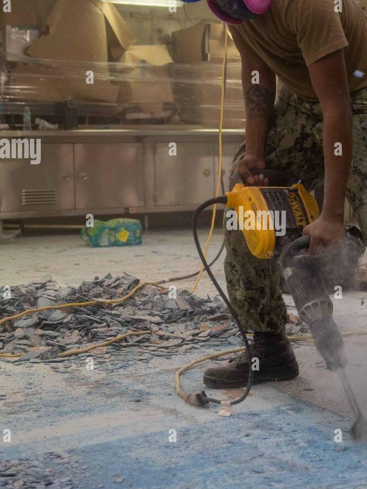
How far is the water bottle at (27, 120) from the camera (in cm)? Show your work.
Endpoints: (27, 106), (27, 131)
Real size ≈ 23.7 cm
Size in pixels = 131 - 106 = 25 px
Focal length ≈ 770 px
Depth = focal length × real size / size in pixels = 770 × 23.7 / 25 = 730.0 cm
